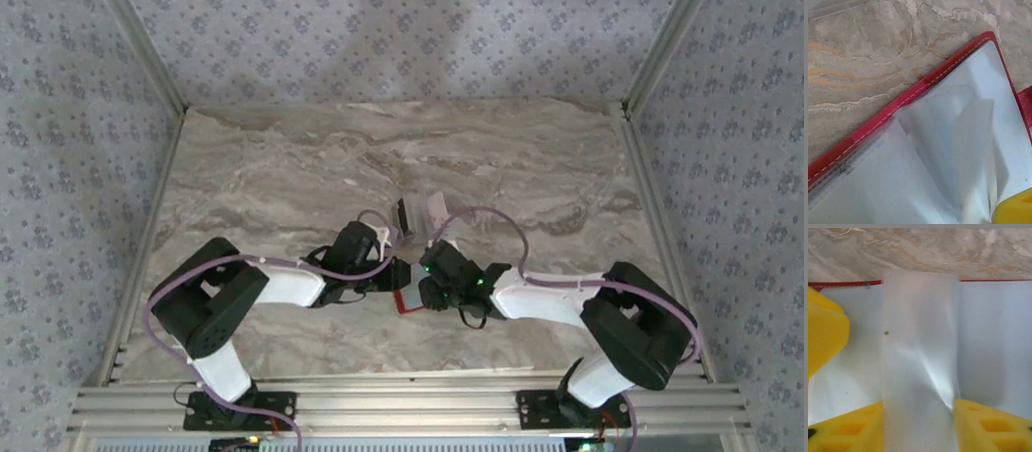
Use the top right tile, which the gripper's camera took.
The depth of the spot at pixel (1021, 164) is 18 cm.
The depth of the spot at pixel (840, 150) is 10 cm.
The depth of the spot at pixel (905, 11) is 13 cm.
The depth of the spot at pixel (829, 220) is 9 cm.
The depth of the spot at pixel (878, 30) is 12 cm.
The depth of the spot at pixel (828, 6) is 11 cm.
